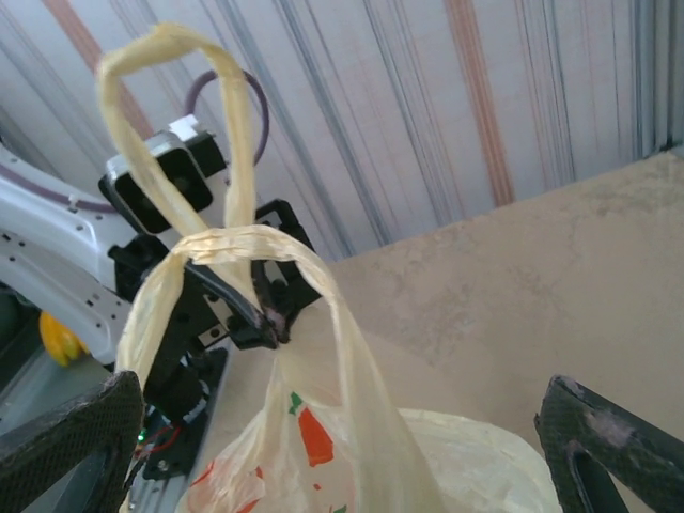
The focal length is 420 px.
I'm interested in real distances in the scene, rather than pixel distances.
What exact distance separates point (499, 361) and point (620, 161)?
461 millimetres

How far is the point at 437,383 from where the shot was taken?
1.528ft

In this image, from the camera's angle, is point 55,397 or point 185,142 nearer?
point 185,142

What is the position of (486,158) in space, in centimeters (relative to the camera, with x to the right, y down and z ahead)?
(24.8, -16.0, 70.6)

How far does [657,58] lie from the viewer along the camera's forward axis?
1.958ft

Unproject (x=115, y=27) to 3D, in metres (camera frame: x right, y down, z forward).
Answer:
(-0.329, -0.333, 0.613)

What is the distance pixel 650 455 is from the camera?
2.47 inches

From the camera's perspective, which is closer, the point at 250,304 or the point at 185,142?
the point at 250,304

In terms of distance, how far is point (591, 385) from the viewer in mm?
395

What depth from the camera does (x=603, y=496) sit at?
76 millimetres

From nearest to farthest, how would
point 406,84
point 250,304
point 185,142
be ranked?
1. point 250,304
2. point 185,142
3. point 406,84

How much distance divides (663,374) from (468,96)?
45.5cm

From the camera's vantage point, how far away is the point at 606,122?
0.661 m

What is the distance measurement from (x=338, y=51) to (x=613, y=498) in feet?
2.123

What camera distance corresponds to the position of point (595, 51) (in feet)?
1.987

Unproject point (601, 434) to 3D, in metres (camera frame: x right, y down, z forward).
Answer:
(0.046, 0.031, 0.073)

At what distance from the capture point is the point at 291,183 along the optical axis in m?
0.745

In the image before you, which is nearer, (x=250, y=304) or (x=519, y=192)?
(x=250, y=304)

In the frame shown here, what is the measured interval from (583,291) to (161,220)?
46.0 centimetres

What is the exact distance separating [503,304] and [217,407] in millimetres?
404

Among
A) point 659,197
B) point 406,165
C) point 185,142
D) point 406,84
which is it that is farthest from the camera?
point 406,165

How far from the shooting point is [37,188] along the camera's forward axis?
365mm

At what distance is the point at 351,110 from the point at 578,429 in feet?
2.121
